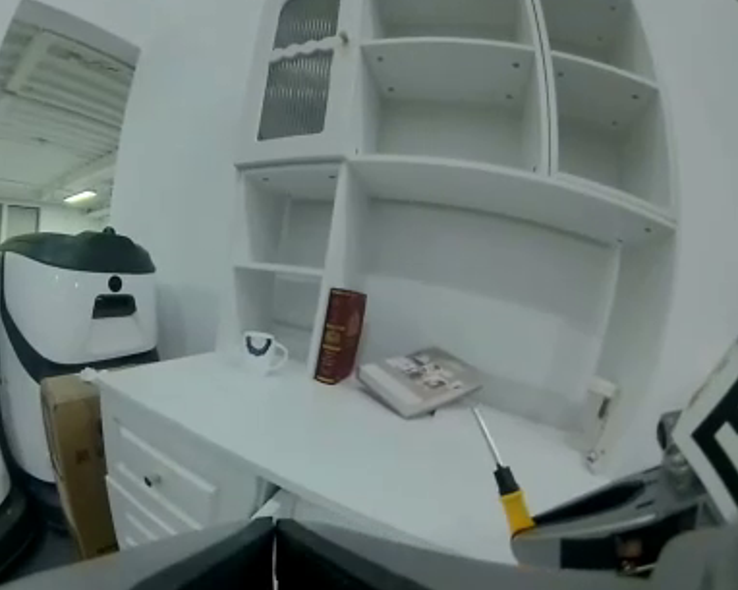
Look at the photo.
the point at (x=109, y=474) or the point at (x=294, y=235) in front: point at (x=109, y=474)
viewer distance to the point at (x=416, y=403) (mm): 570
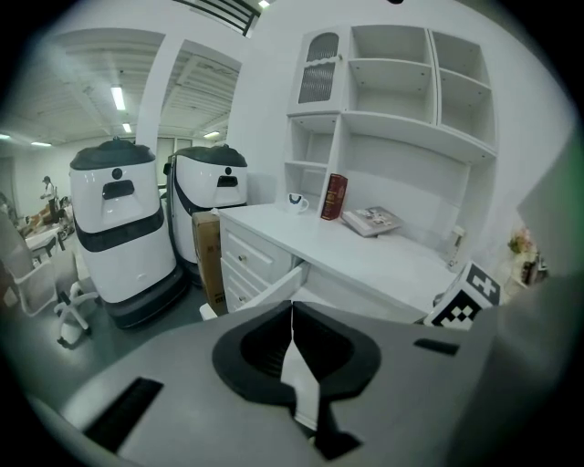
the point at (x=172, y=288) or the point at (x=374, y=264) in front: point at (x=374, y=264)
viewer distance to the point at (x=396, y=291) (mm): 245
